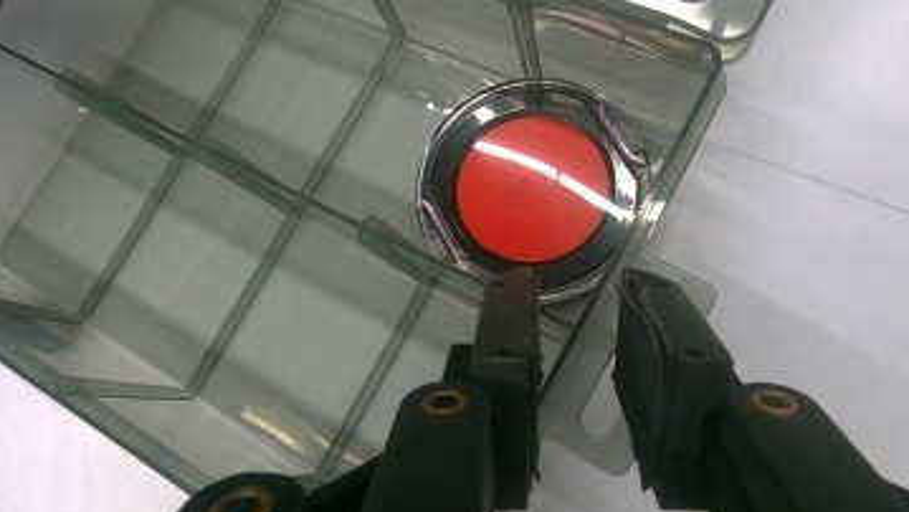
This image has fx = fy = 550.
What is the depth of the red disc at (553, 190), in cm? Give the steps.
Real size ~ 3.9 cm
Opposite edges: (457, 190), (608, 190)
Apparent size = 608 - 457 = 151 px
Depth = focal length * real size / apparent size = 550 * 3.9 / 151 = 14.2 cm
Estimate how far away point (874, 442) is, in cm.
12.7
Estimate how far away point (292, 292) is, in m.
0.158
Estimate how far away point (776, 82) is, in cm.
14.9
